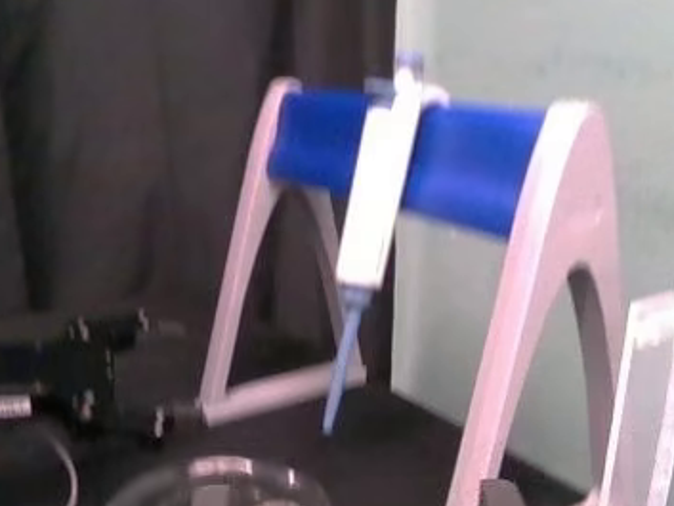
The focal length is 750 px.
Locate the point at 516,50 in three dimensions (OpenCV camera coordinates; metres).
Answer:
(0.207, -0.235, 0.892)

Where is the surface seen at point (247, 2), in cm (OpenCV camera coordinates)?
(-10.9, -30.2, 91.3)

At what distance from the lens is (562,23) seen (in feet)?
2.75

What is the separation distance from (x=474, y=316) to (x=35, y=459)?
2.018ft

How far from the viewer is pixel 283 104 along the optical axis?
23.35 inches

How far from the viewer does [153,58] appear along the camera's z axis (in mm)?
880

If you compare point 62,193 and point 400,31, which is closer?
point 62,193

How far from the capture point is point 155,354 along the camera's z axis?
0.76 meters

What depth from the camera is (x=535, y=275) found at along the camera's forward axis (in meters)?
0.38

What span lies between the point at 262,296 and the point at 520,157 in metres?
0.65

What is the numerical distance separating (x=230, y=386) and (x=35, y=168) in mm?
360

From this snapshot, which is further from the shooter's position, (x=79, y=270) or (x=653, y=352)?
(x=79, y=270)

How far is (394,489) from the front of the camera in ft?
1.80

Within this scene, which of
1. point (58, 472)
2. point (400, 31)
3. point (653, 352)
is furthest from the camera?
point (400, 31)

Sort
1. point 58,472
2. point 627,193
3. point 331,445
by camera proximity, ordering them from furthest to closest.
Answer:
point 627,193
point 331,445
point 58,472

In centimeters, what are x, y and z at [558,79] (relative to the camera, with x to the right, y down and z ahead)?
(24.5, -19.3, 85.4)

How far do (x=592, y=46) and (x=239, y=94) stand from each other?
412mm

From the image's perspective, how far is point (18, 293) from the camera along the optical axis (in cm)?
85.7

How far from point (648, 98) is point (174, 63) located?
20.63 inches

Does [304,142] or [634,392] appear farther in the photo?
[304,142]

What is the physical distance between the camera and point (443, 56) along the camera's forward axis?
98.0 centimetres

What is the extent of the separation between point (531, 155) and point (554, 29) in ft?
1.67

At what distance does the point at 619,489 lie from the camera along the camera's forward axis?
0.38 meters
